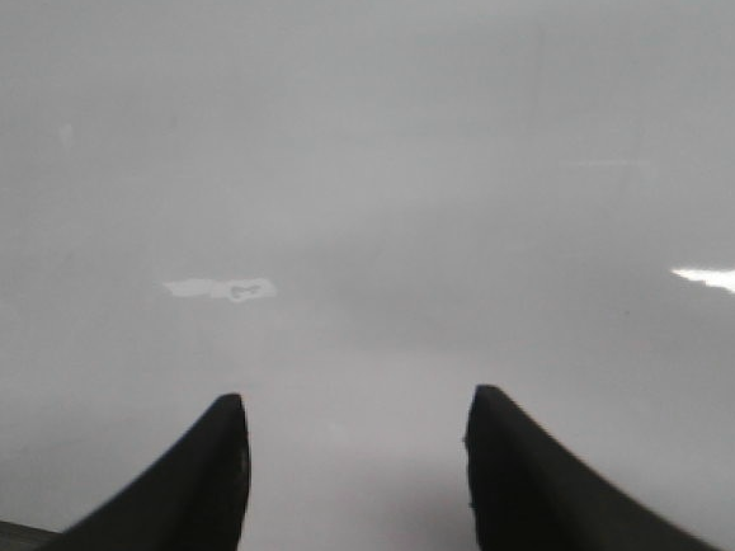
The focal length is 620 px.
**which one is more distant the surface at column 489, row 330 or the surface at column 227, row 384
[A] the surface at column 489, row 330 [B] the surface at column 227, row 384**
[B] the surface at column 227, row 384

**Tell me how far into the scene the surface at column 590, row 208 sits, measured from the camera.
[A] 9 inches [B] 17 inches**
[A] 9 inches

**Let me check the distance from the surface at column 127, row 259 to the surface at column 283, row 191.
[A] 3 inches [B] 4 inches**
[B] 4 inches

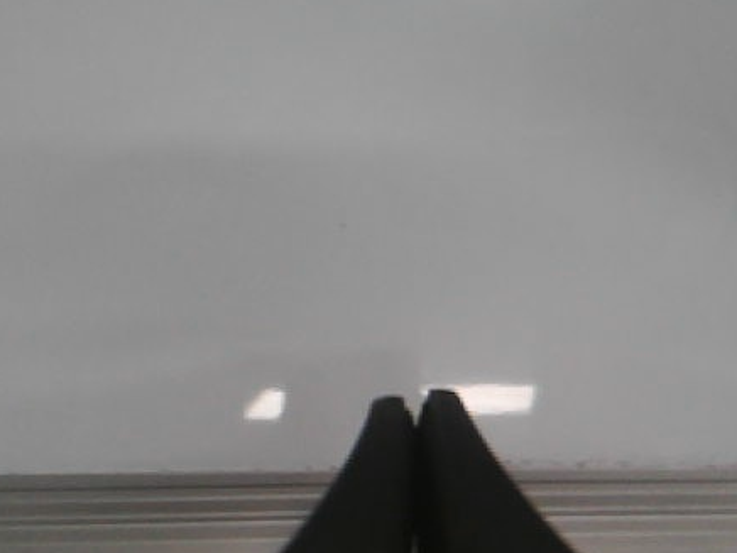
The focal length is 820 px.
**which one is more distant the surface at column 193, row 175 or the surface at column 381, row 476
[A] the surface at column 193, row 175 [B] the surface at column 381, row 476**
[A] the surface at column 193, row 175

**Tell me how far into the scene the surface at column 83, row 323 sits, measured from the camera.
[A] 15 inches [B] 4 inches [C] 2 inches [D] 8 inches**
[D] 8 inches

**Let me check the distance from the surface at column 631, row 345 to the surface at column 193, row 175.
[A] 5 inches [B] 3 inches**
[A] 5 inches

